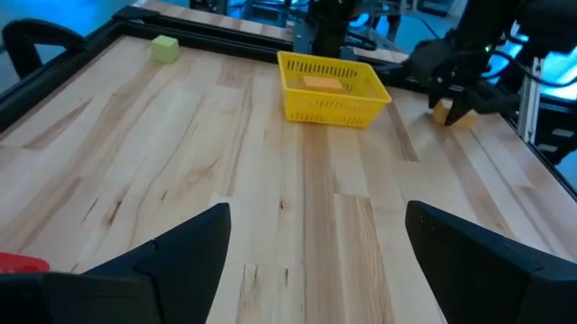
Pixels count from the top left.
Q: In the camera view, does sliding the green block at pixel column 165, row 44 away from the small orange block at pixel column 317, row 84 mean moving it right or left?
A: left
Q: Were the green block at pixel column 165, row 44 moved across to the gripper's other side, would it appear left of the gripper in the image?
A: no
